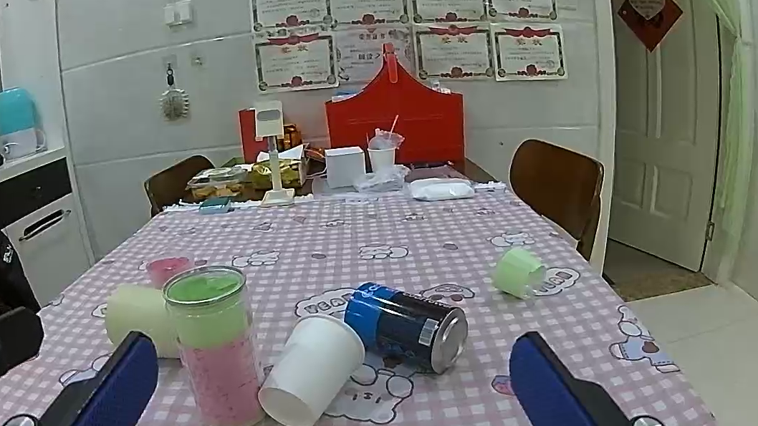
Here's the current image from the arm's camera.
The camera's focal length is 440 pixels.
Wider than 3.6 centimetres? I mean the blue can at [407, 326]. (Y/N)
Y
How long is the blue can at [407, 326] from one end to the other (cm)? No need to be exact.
12
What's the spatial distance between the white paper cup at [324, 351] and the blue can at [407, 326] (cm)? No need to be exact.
8
